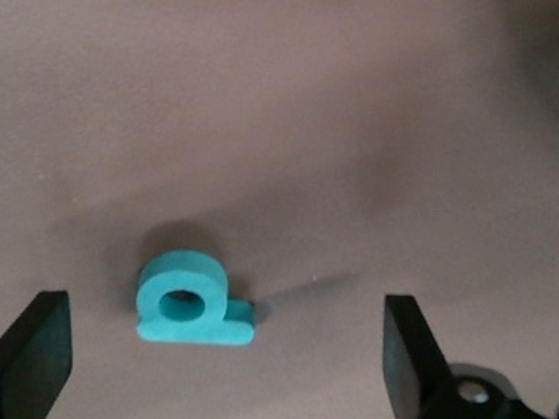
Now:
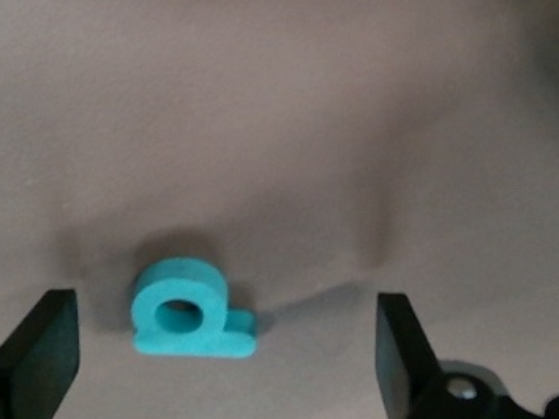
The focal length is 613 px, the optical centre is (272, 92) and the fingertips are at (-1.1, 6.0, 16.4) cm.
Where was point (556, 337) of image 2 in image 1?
[539, 329]
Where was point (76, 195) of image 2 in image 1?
[86, 189]
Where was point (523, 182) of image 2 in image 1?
[509, 180]
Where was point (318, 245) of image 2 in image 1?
[314, 238]
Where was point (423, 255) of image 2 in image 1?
[415, 248]
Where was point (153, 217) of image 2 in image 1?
[158, 210]
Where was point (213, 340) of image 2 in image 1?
[214, 328]
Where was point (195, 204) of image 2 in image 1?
[198, 198]
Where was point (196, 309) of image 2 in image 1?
[197, 299]
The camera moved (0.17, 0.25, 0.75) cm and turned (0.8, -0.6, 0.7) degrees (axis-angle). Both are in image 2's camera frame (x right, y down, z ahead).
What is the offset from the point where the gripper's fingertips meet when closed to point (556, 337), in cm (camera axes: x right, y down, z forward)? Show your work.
In image 1: (539, 329)
Lens distortion: small
With the camera's turn undone = (539, 329) rotated by (-0.8, 0.6, -0.7) degrees = (551, 337)
Shift in x = 551 − 556 = -5 px, too small to triangulate
Depth ≈ 16.7 cm
Right of the camera = (x − centre x) × depth / focal length = (556 − 272) × 16.7 / 613 = 7.7 cm
Down from the camera = (y − centre y) × depth / focal length = (337 − 92) × 16.7 / 613 = 6.7 cm
From the fingertips = (right, down, depth) − fingertips = (7.7, 6.7, 16.7) − (-1.1, 6.0, 16.4) = (8.8, 0.7, 0.3) cm
Between the fingers? no
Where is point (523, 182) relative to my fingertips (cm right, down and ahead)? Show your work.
In image 1: (509, 180)
Lens distortion: small
With the camera's turn undone = (509, 180) rotated by (-0.8, 0.6, -0.7) degrees = (518, 186)
Shift in x = 518 − 523 = -5 px, too small to triangulate
Depth ≈ 14.9 cm
Right of the camera = (x − centre x) × depth / focal length = (523 − 272) × 14.9 / 613 = 6.1 cm
Down from the camera = (y − centre y) × depth / focal length = (182 − 92) × 14.9 / 613 = 2.2 cm
From the fingertips = (right, down, depth) − fingertips = (6.1, 2.2, 14.9) − (-1.1, 6.0, 16.4) = (7.2, -3.8, -1.5) cm
Between the fingers? no
